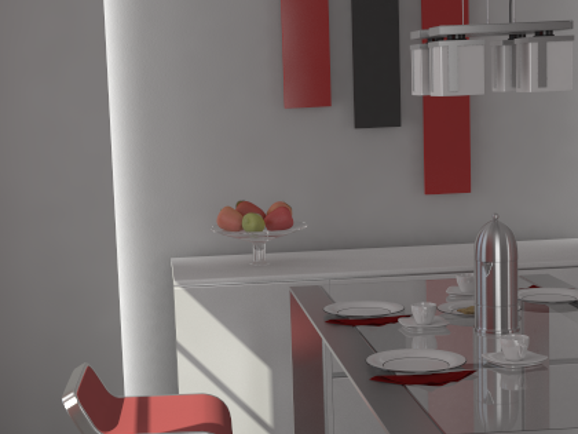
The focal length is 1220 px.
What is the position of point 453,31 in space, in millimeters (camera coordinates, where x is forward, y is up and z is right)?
(2757, 411, 362)

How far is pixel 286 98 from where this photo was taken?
17.3 feet

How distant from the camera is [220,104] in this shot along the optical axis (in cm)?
529

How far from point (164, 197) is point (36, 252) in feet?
2.03

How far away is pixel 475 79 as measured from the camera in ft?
9.09

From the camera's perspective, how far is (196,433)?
123 inches

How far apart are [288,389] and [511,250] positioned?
6.46 ft

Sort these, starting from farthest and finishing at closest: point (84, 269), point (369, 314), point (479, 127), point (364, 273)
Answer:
point (479, 127) > point (84, 269) > point (364, 273) > point (369, 314)

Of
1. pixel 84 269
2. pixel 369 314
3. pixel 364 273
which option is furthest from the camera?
pixel 84 269

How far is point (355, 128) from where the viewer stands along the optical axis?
17.6 feet

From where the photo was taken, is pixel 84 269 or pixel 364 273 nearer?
pixel 364 273

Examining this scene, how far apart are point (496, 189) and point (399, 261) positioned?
0.75 metres

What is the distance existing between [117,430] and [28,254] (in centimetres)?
206

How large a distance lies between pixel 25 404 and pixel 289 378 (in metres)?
1.20

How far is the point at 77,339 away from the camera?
5.12 metres

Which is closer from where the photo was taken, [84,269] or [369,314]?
[369,314]

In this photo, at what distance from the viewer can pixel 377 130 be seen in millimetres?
5383

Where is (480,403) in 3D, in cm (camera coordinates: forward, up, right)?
(236, -36, 37)

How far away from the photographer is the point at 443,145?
536cm

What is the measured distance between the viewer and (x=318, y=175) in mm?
5378

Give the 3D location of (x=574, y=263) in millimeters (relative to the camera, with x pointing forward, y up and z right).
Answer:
(4837, -184, 1104)

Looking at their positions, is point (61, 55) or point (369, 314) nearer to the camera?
point (369, 314)

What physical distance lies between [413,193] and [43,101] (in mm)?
1662
